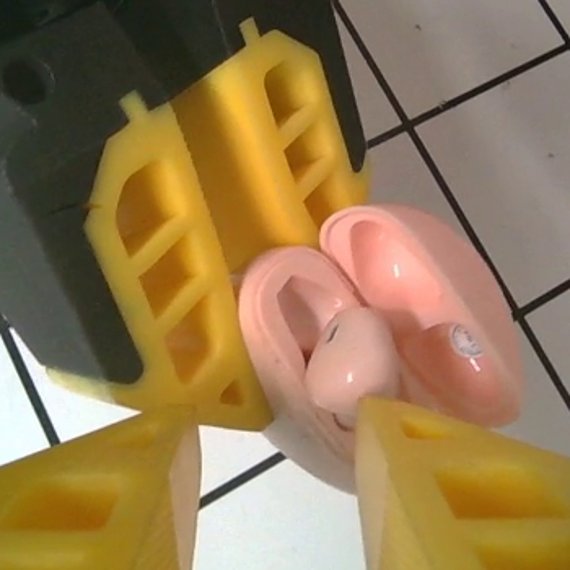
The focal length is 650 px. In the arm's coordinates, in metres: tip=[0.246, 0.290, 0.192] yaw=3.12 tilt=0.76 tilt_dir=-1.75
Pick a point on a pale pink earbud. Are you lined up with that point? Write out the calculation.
Pale pink earbud: pixel (354, 362)
Going straight down, the gripper lands at: (261, 427)
Gap right in the image ≈ 0.015 m
Gap up in the image ≈ 0.010 m
Image right, in the arm's axes = (cos(yaw), sin(yaw)) = (cos(3.12), sin(3.12)) = (-1.000, 0.022)
Image up, in the arm's axes = (-sin(yaw), cos(yaw)) = (-0.022, -1.000)
Move = gap right · image right + gap up · image up = 0.015 · (-1.000, 0.022) + 0.010 · (-0.022, -1.000) = (-0.015, -0.010) m
Goal = tip + move = (0.246, 0.290) + (-0.015, -0.010) = (0.231, 0.280) m
Distance to move = √((-0.015)² + (-0.010)²) = 0.018 m
Lined up (within 0.02 m)? 0.018 < 0.02, so yes
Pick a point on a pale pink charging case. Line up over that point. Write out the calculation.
Pale pink charging case: pixel (390, 259)
Going straight down, the gripper lands at: (261, 427)
Gap right in the image ≈ 0.021 m
Gap up in the image ≈ 0.027 m
Image right, in the arm's axes = (cos(yaw), sin(yaw)) = (cos(3.12), sin(3.12)) = (-1.000, 0.022)
Image up, in the arm's axes = (-sin(yaw), cos(yaw)) = (-0.022, -1.000)
Move = gap right · image right + gap up · image up = 0.021 · (-1.000, 0.022) + 0.027 · (-0.022, -1.000) = (-0.022, -0.027) m
Goal = tip + move = (0.246, 0.290) + (-0.022, -0.027) = (0.224, 0.263) m
Distance to move = √((-0.022)² + (-0.027)²) = 0.035 m
Lined up before the move (within 0.02 m)? 0.035 ≥ 0.02, so no
